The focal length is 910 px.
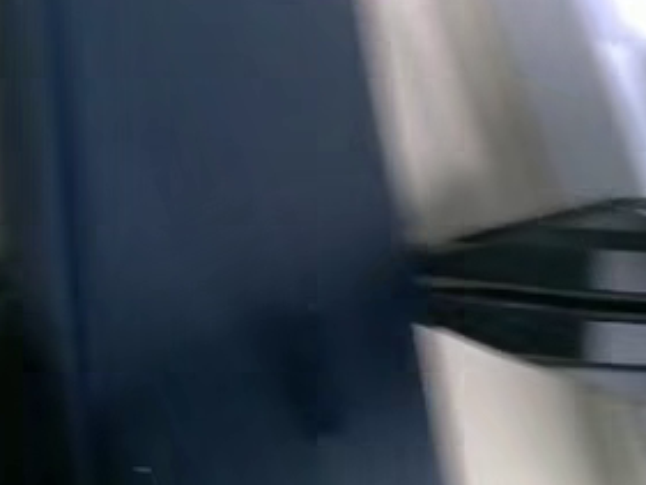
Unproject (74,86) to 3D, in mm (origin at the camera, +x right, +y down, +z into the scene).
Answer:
(-25, -16, 89)

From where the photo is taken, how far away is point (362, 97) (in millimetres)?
149

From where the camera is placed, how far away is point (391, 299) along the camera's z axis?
0.457 feet

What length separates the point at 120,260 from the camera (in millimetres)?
88

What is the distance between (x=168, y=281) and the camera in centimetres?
9.3

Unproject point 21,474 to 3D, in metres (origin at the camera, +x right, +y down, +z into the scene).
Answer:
(-0.026, 0.020, 0.080)

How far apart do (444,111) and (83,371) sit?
109 millimetres

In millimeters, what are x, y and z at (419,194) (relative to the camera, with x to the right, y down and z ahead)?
(17, -9, 160)

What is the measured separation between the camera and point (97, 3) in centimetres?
9.5

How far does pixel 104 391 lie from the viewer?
8.3cm

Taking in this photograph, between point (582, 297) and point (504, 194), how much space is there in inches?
2.10

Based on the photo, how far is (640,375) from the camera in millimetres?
138

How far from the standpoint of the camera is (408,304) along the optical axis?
0.465ft

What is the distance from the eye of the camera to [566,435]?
7.18 inches

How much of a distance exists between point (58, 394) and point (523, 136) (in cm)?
13.7
